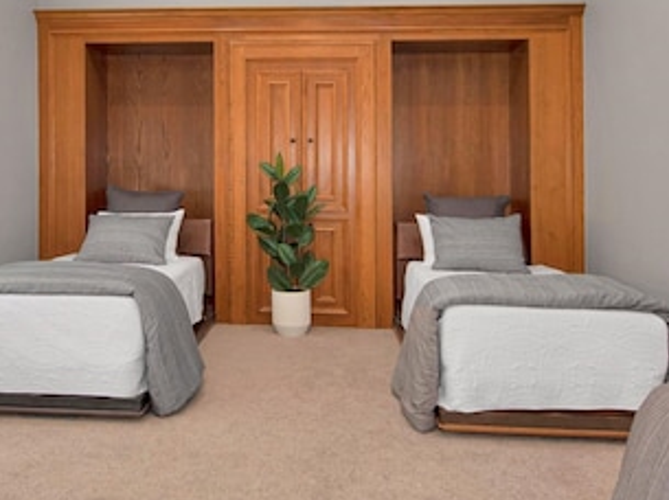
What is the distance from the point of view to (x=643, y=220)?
171 inches

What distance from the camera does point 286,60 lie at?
5041 mm

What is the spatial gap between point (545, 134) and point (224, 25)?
2.49 metres

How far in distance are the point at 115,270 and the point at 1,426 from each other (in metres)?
0.88

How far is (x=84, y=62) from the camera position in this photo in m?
4.94

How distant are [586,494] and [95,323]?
2112 millimetres

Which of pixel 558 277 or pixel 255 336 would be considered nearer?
pixel 558 277

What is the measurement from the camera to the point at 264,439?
2962mm

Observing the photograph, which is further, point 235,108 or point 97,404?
point 235,108

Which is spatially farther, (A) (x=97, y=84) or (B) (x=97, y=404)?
(A) (x=97, y=84)

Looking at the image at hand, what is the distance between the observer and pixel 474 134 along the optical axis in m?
5.66

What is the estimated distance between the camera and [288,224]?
15.9ft

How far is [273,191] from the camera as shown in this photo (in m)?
4.91

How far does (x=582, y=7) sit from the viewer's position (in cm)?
506

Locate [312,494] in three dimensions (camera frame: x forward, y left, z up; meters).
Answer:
(2.46, 0.09, -0.86)

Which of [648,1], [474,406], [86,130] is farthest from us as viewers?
[86,130]

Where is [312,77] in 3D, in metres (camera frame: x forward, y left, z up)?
(5.06, 0.18, 1.29)

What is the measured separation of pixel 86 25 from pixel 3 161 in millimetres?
1249

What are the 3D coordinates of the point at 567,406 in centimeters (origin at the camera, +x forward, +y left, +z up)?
(309, -98, -67)

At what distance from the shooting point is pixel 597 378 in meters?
3.10

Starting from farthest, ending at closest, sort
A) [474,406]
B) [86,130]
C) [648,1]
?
[86,130] > [648,1] > [474,406]

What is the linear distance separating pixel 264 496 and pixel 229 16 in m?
3.69

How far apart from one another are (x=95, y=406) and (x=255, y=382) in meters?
0.95
